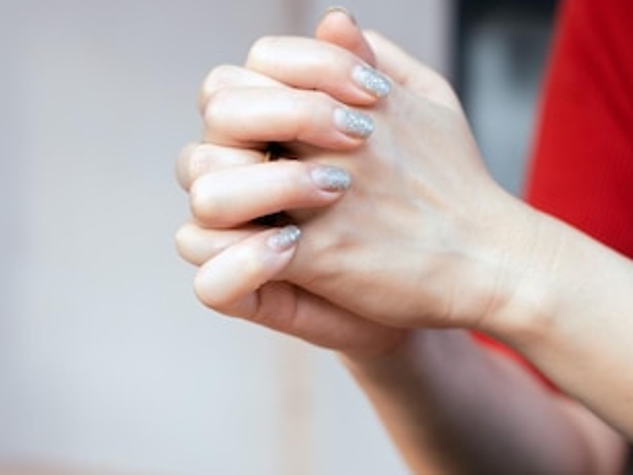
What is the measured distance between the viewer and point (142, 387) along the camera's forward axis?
2.63 m

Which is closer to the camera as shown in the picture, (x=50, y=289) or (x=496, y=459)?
(x=496, y=459)

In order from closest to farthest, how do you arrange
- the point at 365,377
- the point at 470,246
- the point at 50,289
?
the point at 470,246 < the point at 365,377 < the point at 50,289

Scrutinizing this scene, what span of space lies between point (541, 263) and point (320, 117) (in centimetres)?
13

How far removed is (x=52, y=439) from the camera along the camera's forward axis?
2.48 meters

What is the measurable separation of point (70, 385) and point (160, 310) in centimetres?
20

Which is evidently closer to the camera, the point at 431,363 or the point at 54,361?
the point at 431,363

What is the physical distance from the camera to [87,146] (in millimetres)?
2567

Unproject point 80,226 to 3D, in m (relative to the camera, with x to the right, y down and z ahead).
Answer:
(-0.37, -0.02, 2.55)

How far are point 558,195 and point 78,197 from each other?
1.56m

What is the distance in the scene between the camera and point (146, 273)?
2.62 m

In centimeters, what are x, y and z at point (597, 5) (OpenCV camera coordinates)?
(21, -17, 116)

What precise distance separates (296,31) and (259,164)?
215cm

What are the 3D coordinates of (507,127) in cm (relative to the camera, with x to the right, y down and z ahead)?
(35, -20, 286)

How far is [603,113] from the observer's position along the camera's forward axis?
1.11 m

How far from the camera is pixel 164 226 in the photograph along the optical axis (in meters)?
2.61

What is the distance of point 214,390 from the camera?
271cm

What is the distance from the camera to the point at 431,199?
0.68 metres

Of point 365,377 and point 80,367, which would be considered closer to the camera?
point 365,377

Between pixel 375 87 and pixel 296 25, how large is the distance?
209 cm

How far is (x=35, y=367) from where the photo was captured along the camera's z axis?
249cm

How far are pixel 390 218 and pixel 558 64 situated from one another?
52 centimetres

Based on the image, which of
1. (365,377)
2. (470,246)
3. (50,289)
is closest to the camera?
(470,246)
